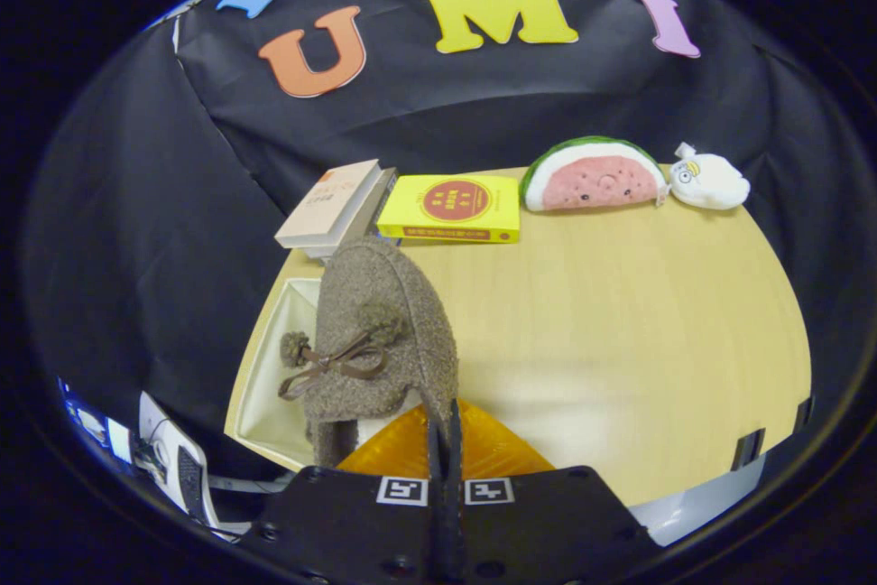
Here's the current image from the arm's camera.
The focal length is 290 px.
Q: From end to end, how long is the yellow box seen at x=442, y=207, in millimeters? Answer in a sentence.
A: The estimate for the length of the yellow box seen at x=442, y=207 is 268 millimeters.
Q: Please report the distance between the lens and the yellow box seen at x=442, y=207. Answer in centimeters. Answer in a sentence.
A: The estimated depth of the yellow box seen at x=442, y=207 from the camera is 55.9 centimeters.
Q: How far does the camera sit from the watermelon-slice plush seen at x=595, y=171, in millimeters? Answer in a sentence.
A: The watermelon-slice plush seen at x=595, y=171 is at a depth of 468 millimeters.
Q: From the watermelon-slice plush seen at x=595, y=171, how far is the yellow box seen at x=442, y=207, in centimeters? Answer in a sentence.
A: The 3D distance between the watermelon-slice plush seen at x=595, y=171 and the yellow box seen at x=442, y=207 comes to 30.7 centimeters.
